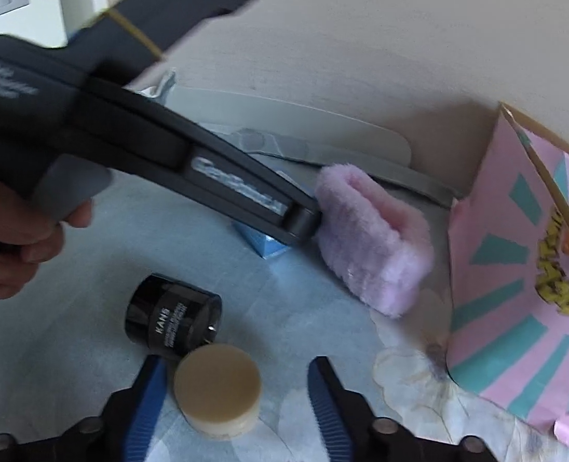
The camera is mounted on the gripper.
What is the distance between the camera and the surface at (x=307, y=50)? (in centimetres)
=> 21.4
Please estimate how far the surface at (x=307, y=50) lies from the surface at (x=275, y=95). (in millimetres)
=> 50
